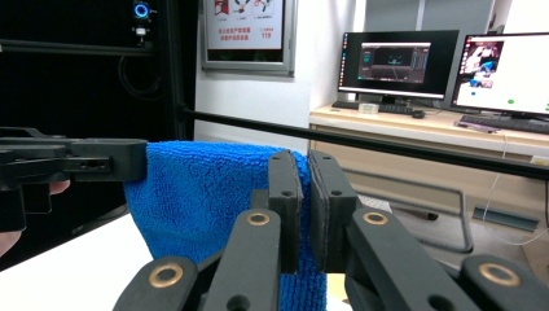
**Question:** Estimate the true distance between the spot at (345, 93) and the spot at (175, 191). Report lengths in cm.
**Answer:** roughly 180.2 cm

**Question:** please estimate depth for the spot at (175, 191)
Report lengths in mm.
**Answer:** roughly 170 mm

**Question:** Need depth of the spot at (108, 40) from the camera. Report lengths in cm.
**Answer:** roughly 133.7 cm

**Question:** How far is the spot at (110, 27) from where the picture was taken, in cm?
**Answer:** roughly 133.3 cm

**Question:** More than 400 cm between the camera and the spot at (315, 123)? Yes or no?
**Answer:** no

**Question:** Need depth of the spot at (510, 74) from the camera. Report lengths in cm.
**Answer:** roughly 131.5 cm

